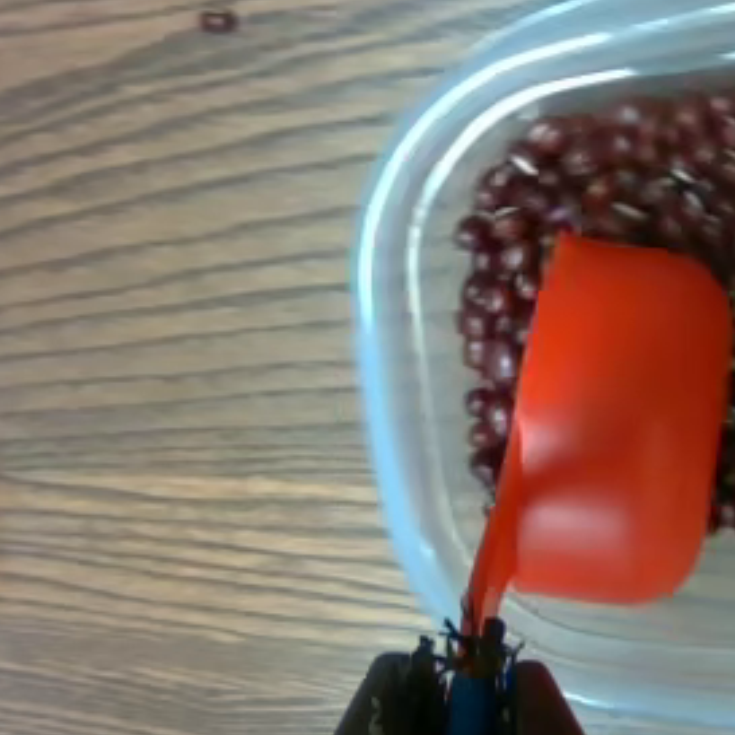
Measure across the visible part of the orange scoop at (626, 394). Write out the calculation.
True span ≈ 6.2 cm
Opposite edges: (577, 599), (661, 251)
Span in the image = √((661 − 577)² + (599 − 251)²) = 358 px
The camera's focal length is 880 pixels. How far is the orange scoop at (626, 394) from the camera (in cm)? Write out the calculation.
Depth = focal length × true span ÷ span in the image = 880 × 6.2 ÷ 358 = 15.2 cm
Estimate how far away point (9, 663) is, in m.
0.291
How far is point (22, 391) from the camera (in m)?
0.254
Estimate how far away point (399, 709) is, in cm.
7.6
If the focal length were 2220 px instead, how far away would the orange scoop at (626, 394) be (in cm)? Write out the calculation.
Depth = focal length × true span ÷ span in the image = 2220 × 6.2 ÷ 358 = 38.4 cm
